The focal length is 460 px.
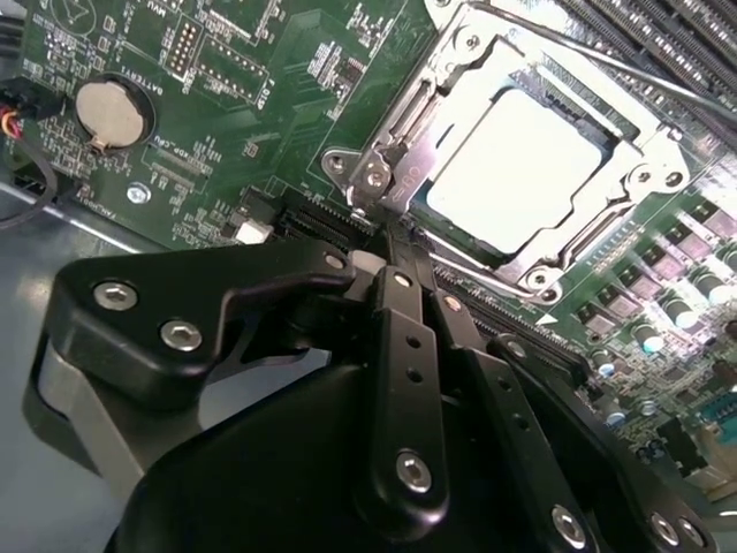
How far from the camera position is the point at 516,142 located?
134 millimetres

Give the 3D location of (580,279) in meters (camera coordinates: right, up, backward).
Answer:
(0.080, -0.002, -0.169)

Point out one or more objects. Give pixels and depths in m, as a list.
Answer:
- coin battery (112, 114): 0.136 m
- cpu cover (396, 128): 0.135 m
- thin metal locking lever (622, 69): 0.128 m

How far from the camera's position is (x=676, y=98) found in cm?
13.2

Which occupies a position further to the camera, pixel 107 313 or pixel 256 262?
pixel 256 262

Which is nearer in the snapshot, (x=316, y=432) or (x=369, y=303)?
(x=316, y=432)

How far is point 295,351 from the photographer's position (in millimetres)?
108

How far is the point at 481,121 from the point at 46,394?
122mm

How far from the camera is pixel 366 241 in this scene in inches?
6.36

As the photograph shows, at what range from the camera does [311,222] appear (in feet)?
0.509

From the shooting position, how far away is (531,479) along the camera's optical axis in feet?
0.230

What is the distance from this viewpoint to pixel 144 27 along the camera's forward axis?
0.128 metres

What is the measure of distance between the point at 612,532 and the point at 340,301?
0.229ft

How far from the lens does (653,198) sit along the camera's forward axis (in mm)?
150

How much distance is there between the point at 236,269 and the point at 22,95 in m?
0.095

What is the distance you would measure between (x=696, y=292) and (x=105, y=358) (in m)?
0.191

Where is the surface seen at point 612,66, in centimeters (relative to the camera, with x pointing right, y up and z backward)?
(6.9, 5.9, -12.8)
